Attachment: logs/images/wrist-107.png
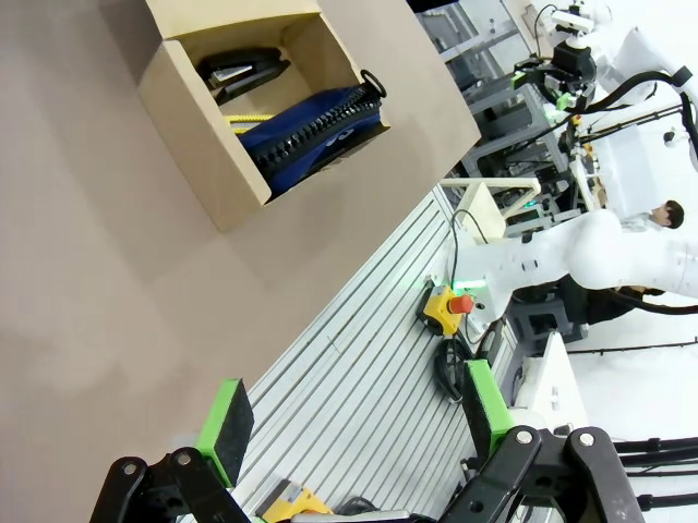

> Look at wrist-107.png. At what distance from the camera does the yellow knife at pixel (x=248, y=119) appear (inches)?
16.6 inches.
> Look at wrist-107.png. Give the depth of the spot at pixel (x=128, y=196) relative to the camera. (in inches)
12.6 inches.
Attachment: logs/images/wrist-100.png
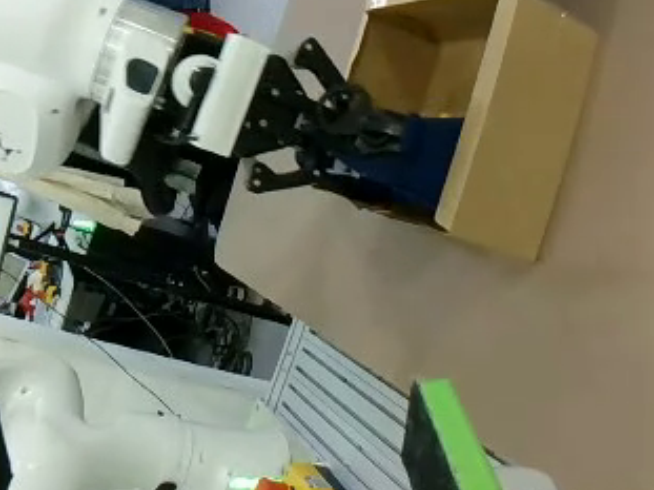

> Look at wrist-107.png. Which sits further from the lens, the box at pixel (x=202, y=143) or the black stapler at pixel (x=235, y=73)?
The black stapler.
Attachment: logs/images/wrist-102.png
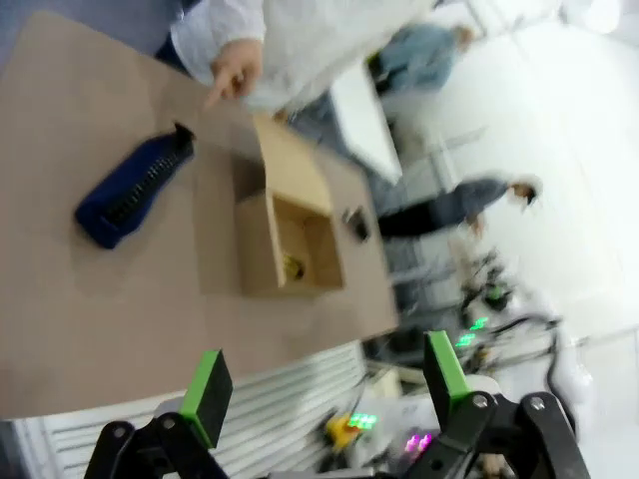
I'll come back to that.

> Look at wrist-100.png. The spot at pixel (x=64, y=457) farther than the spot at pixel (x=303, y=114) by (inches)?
12.7 inches.
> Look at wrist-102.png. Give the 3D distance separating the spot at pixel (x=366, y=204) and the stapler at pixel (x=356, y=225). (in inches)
7.3 inches.
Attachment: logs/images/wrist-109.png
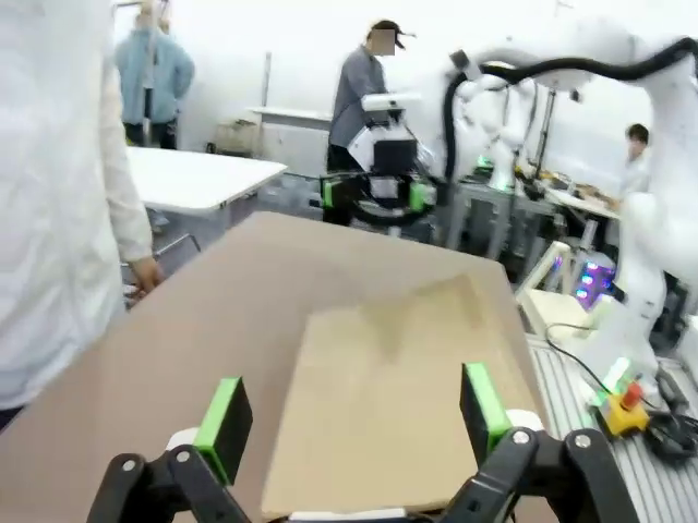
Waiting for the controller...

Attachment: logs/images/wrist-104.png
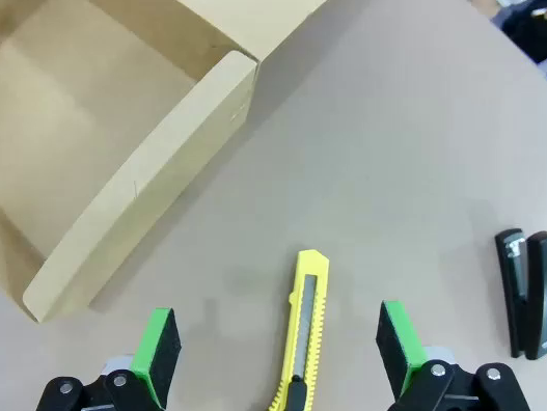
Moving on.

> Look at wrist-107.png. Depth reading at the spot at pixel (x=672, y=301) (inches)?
86.4 inches.
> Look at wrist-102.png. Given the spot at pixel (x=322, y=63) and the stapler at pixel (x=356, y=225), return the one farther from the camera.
The stapler at pixel (x=356, y=225).
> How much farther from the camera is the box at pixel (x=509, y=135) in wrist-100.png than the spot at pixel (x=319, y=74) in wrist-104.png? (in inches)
8.7 inches.
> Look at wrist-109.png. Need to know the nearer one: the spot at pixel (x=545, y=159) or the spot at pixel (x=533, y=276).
The spot at pixel (x=533, y=276).
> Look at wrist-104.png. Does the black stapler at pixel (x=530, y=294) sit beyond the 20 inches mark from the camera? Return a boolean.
False
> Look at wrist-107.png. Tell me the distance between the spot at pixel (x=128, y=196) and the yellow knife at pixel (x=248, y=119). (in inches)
6.7 inches.
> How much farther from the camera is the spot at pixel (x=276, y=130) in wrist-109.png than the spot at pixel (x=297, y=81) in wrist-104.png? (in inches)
126.3 inches.
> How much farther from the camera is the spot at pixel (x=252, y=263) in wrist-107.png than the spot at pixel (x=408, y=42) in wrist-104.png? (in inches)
3.8 inches.
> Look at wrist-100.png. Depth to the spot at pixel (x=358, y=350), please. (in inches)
29.1 inches.
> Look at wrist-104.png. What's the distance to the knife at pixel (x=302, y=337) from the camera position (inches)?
10.1 inches.
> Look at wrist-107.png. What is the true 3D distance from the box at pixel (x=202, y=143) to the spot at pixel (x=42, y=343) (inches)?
8.7 inches.
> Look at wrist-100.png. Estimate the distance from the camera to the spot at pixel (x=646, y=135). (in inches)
19.0 inches.
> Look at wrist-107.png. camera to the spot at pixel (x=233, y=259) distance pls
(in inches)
15.4 inches.
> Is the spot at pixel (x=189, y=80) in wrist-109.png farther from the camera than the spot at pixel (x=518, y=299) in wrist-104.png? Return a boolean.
True
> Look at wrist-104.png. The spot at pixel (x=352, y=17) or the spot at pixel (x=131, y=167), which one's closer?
The spot at pixel (x=131, y=167).
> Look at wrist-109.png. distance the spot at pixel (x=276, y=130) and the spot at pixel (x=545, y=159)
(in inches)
93.4 inches.
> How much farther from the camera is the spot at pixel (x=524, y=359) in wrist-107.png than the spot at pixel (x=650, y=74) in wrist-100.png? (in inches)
85.7 inches.
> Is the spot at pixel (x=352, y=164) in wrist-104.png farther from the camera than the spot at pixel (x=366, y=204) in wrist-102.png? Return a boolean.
False
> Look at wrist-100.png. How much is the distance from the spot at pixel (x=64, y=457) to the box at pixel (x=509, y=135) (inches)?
26.5 inches.
